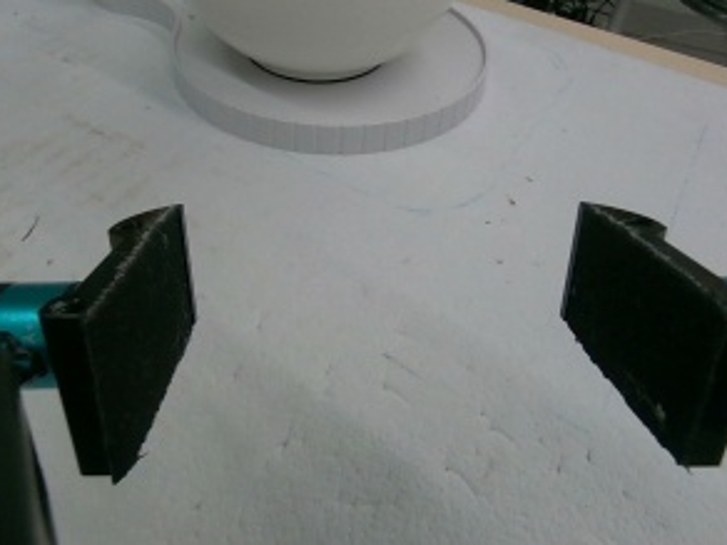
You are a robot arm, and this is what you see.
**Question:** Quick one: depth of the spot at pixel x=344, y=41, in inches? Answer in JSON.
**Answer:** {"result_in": 8.8}

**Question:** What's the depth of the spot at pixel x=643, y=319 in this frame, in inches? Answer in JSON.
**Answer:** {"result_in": 3.7}

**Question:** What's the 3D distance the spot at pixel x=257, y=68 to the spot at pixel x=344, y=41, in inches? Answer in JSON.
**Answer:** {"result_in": 2.2}

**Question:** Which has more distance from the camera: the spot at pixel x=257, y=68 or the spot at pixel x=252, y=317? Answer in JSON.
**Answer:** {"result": "spot at pixel x=257, y=68"}

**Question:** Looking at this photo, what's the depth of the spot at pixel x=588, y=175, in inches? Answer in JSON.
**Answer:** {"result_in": 9.6}

